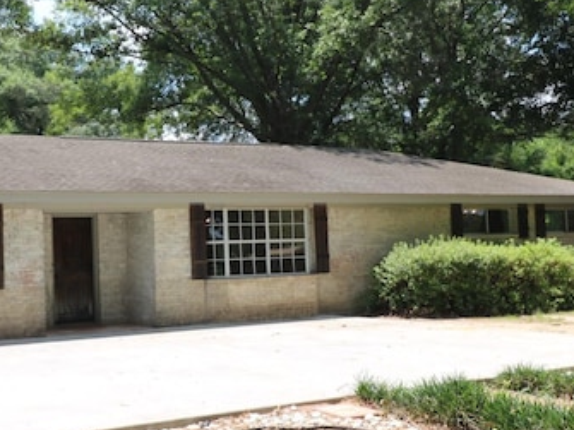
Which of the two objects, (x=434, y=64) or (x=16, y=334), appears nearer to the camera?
(x=16, y=334)

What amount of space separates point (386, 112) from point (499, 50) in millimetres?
5187

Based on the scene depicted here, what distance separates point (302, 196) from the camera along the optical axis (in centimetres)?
1522

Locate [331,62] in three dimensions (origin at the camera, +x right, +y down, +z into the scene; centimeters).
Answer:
(150, -532, 2676)

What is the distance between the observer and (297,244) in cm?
1606

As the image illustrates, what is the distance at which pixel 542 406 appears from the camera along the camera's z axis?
5.93 m

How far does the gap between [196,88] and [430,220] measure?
1570 cm

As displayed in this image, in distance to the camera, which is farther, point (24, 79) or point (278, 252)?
point (24, 79)

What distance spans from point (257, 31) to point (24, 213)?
1596 centimetres

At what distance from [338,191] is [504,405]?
1005 centimetres

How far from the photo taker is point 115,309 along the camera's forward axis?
14.6 m

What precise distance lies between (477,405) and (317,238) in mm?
9841

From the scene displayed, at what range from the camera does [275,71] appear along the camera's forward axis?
27.7 meters

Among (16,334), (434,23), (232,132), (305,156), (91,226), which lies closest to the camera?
(16,334)

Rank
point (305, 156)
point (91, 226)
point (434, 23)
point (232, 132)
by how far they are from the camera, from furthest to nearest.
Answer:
point (232, 132) > point (434, 23) > point (305, 156) > point (91, 226)

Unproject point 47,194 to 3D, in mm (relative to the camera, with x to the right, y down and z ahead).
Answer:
(-4017, -351, 12237)

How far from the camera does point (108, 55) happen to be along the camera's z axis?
2740cm

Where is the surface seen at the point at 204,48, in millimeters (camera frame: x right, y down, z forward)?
(-3081, -6201, 28001)

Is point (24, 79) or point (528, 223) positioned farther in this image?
point (24, 79)

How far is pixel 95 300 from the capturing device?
14.5m

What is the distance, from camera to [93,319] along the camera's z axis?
14.6 metres

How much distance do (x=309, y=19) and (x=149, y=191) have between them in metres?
15.5

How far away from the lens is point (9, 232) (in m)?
12.3
